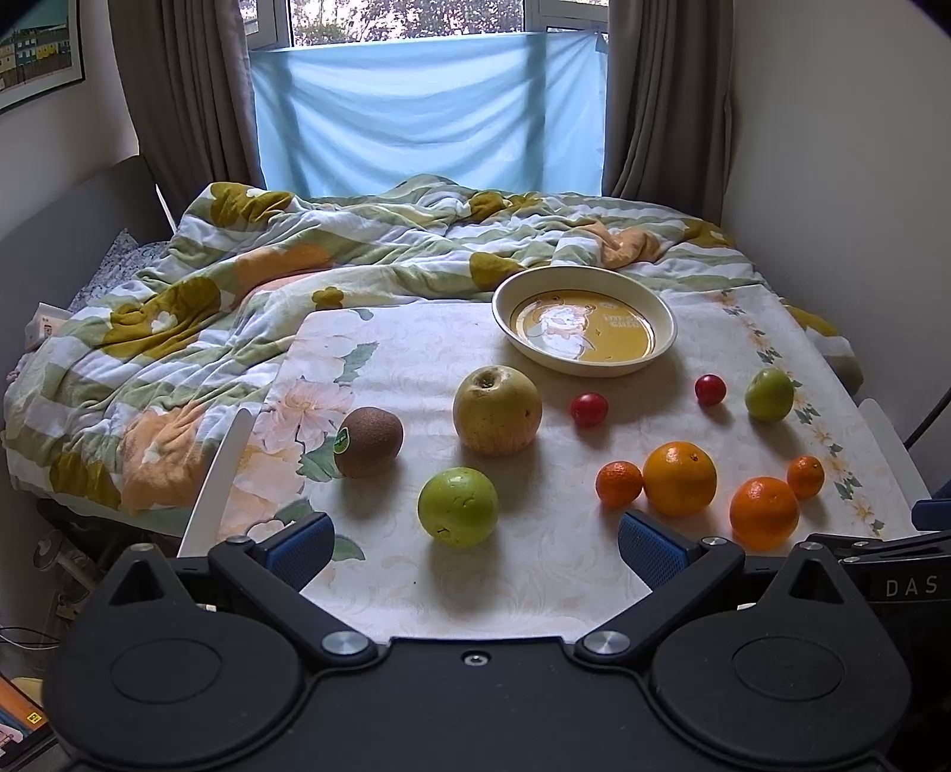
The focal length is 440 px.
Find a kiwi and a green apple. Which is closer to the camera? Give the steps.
Kiwi: at (369, 442), depth ≈ 32.0 cm
Green apple: at (458, 505), depth ≈ 26.7 cm
Compare the depths: 26.7 < 32.0
Answer: green apple
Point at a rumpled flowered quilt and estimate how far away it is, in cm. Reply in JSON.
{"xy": [238, 285], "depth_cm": 87.4}
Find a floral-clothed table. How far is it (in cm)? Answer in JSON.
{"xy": [535, 570], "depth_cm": 28.0}
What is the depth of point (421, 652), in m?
0.060
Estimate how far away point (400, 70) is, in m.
1.167
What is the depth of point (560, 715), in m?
0.047
